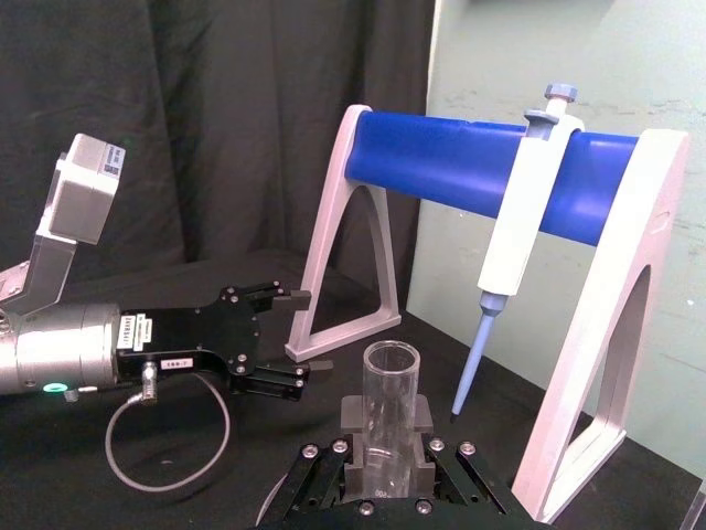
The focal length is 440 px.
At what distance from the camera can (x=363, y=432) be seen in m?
0.141

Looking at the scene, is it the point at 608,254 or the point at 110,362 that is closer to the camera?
the point at 608,254

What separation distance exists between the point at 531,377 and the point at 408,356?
0.808m

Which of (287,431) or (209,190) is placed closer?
(287,431)

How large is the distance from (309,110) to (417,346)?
47.2 cm

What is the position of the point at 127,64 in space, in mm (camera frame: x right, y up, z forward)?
(-311, 279, 597)

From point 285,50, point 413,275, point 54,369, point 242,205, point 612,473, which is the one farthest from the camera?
point 413,275

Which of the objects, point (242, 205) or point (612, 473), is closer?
point (612, 473)

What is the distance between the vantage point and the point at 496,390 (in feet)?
1.575

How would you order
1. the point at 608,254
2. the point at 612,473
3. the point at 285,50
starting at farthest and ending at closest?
the point at 285,50 > the point at 612,473 > the point at 608,254

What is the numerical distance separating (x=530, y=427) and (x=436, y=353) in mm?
141

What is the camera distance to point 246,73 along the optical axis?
70.5 cm

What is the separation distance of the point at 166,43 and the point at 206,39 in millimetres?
61

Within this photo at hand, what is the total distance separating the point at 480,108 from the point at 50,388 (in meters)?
0.769

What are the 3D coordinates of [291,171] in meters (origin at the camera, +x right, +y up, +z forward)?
(-0.113, 0.176, 0.817)

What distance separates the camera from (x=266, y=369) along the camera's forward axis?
317mm

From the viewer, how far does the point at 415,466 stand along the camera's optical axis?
13.7cm

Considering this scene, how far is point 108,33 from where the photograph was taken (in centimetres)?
57.2

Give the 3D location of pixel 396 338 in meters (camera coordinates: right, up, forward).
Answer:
(0.059, -0.095, 0.571)

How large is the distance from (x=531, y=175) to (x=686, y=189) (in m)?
0.449

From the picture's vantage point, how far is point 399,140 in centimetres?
40.0

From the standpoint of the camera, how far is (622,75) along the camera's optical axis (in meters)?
0.604

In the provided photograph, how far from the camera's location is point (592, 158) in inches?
10.86
